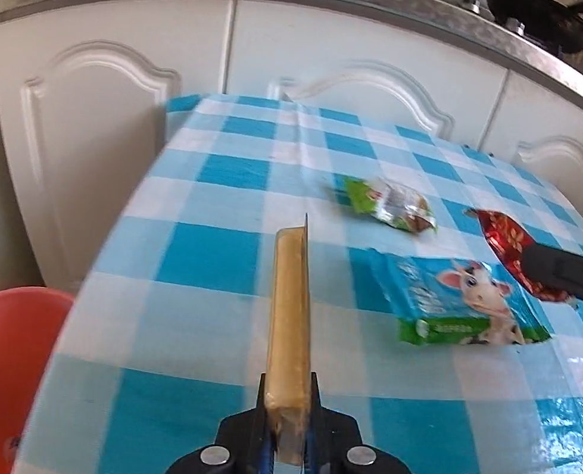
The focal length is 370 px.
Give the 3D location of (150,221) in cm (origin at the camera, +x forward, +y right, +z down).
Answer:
(22.6, -9.2, -1.2)

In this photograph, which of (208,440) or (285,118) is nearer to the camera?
(208,440)

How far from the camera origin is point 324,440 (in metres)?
0.08

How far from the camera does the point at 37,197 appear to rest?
0.56 metres

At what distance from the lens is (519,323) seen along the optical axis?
0.625 ft

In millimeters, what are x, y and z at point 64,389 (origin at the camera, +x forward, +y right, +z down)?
(126, -99, 62)

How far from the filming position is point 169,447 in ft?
0.39

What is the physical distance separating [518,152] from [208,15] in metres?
0.53

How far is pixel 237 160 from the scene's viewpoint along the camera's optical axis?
1.036 feet

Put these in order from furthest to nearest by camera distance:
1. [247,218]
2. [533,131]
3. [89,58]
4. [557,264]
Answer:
[533,131] → [89,58] → [247,218] → [557,264]

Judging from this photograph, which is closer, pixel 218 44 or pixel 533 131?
pixel 218 44

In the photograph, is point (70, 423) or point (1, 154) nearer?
point (70, 423)

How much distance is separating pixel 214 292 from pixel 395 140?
1.162 feet

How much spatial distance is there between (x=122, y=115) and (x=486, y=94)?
0.55 meters

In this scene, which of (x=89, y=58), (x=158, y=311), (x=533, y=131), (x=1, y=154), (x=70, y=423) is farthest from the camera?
(x=1, y=154)

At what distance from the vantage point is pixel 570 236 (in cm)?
37.5

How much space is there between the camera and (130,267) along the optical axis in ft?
0.63

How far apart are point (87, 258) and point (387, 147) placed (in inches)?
23.00

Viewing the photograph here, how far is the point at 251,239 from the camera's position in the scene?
9.03 inches

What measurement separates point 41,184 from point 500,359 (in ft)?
2.29

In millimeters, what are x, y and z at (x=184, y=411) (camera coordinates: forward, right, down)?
(132, -44, 70)

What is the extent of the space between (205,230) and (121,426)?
13.4cm

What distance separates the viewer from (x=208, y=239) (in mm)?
223
